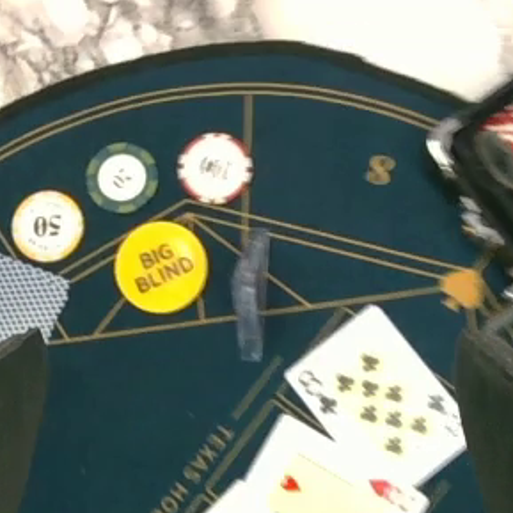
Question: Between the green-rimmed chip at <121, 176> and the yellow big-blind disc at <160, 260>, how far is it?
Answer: Approx. 5.3 cm.

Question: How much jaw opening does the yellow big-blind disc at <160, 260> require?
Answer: Approx. 5.1 cm.

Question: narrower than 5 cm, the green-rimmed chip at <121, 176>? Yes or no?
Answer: Yes.

